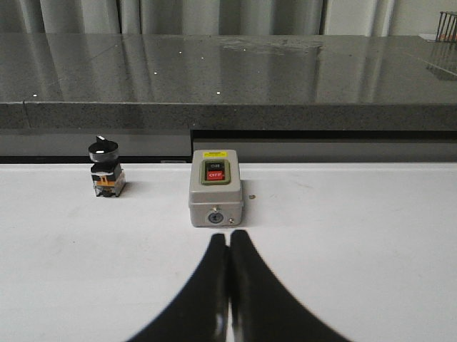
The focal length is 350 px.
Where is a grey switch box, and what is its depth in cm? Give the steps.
Location: (215, 190)
Endpoints: (190, 188), (240, 188)
Size in the image = 240 - 190 = 50 px
Actual size ≈ 5.5 cm
Depth = focal length × actual size / size in the image = 350 × 5.5 / 50 = 38.5 cm
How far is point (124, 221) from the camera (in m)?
0.41
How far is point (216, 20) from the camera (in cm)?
106.2
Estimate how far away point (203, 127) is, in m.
0.49
